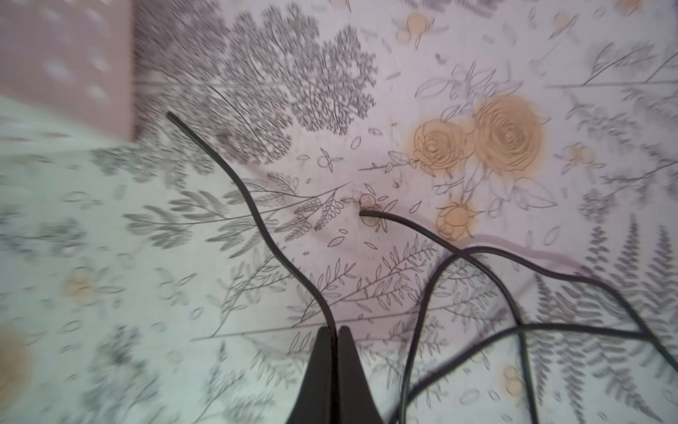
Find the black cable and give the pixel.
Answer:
(253, 212)

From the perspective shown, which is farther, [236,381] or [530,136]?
[530,136]

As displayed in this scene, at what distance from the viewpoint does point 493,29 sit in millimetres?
138

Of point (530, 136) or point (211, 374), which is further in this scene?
point (530, 136)

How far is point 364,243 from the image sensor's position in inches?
4.84

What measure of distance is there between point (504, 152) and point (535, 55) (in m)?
0.059

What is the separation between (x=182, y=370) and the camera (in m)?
0.113

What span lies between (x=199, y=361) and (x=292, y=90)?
0.135 metres

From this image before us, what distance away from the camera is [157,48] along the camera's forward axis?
4.91 inches

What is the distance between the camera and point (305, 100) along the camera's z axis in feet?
0.418

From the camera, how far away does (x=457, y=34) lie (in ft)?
0.447

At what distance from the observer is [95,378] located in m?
0.110

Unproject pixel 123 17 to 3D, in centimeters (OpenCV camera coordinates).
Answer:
(-10.2, -8.5, 11.4)

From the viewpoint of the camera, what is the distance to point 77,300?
113 mm

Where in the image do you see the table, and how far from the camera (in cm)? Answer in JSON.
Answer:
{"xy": [477, 55], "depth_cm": 13.6}

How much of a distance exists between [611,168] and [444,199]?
0.101 metres

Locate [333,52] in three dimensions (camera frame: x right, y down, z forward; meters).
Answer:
(-0.001, -0.080, 0.131)

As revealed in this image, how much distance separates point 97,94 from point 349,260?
0.127 metres
